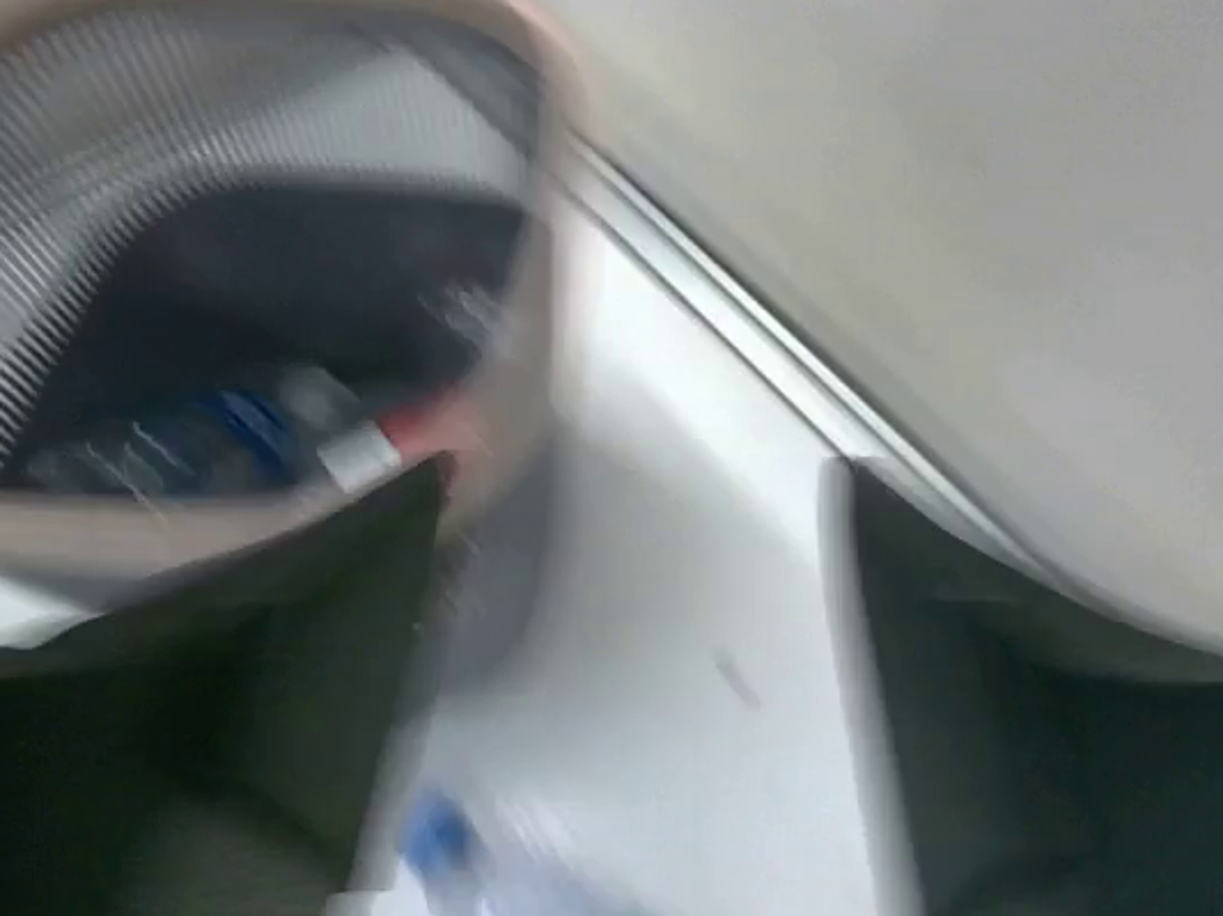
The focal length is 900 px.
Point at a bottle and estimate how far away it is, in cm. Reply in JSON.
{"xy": [246, 439], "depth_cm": 48.2}
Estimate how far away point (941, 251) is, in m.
0.479
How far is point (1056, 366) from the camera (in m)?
0.459
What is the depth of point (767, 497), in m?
0.564
